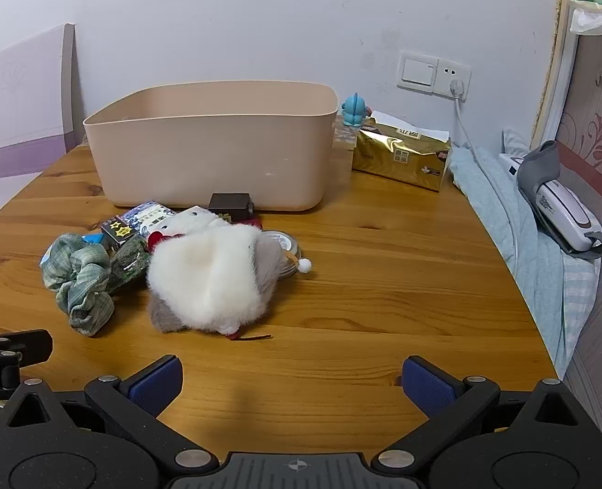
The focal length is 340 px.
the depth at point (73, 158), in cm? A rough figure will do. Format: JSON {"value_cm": 55}
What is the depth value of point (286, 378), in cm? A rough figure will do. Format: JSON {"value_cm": 23}
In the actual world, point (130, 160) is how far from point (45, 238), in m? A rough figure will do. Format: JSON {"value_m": 0.15}
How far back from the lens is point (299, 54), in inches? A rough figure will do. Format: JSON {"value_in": 27}
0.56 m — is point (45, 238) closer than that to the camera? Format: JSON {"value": true}
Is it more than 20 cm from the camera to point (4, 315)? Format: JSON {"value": true}
